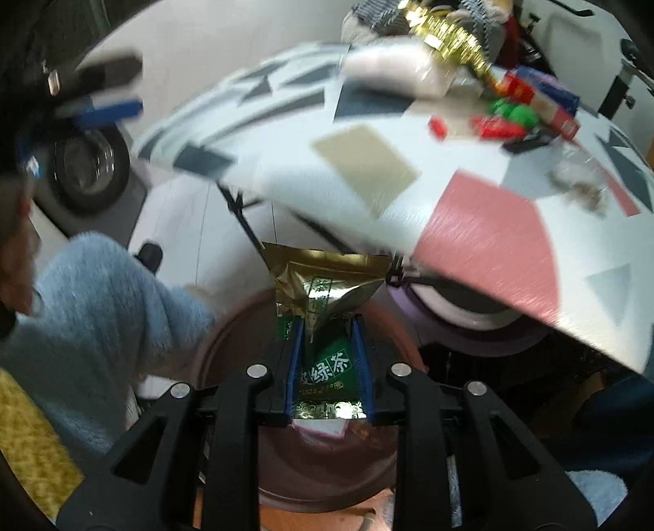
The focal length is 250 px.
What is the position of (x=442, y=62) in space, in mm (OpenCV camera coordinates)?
(97, -169, 145)

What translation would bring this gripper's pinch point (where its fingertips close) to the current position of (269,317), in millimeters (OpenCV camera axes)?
(-77, 37, 191)

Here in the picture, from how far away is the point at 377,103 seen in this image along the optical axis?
207mm

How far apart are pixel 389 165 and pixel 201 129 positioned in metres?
0.247

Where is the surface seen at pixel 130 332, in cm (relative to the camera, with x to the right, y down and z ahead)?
(-24.8, 8.9, 23.6)

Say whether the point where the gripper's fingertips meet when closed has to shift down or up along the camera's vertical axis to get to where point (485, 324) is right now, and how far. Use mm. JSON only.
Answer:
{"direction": "down", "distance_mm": 68}

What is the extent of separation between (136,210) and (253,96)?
4.075ft

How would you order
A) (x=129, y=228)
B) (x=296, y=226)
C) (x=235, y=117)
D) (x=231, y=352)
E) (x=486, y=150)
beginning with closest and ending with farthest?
(x=486, y=150), (x=235, y=117), (x=231, y=352), (x=296, y=226), (x=129, y=228)

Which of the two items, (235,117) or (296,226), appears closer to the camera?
(235,117)

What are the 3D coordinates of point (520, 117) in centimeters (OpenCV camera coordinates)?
(17.1, -12.8, 14.5)

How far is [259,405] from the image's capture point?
2.59 inches

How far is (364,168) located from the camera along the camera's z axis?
15.0 centimetres

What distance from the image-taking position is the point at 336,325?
10.9 cm

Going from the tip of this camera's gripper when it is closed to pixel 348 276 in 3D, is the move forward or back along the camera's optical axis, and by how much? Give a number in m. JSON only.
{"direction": "back", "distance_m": 0.021}

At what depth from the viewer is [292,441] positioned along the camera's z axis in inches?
14.34

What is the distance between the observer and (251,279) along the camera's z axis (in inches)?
29.01

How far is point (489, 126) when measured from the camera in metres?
0.145

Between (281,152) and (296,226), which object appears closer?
(281,152)

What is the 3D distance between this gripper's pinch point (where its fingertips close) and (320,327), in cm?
2.5

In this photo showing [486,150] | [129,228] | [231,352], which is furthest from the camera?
[129,228]

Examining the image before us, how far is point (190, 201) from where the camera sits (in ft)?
3.379

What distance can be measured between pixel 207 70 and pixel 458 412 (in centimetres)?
135.4

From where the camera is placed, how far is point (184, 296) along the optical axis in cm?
40.9

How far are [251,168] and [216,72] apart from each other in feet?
3.780

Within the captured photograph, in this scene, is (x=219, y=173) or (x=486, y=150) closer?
(x=486, y=150)

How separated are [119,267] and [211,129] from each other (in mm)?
212

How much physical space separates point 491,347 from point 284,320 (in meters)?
0.406
